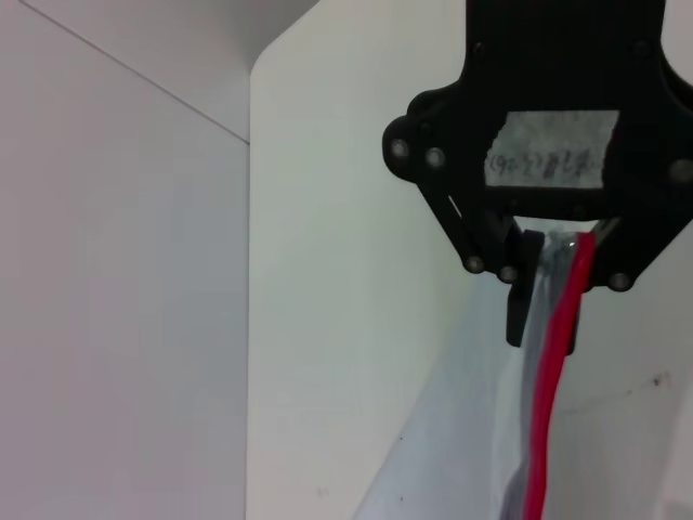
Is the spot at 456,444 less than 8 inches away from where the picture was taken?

No

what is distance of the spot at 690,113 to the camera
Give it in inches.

It's 4.5 inches away.

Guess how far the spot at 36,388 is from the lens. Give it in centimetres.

I'd estimate 38.5 centimetres.

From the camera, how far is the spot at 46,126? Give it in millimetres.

Estimated at 430 millimetres.

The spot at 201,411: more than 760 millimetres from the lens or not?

No

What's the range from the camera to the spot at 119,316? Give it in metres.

About 0.436 metres.

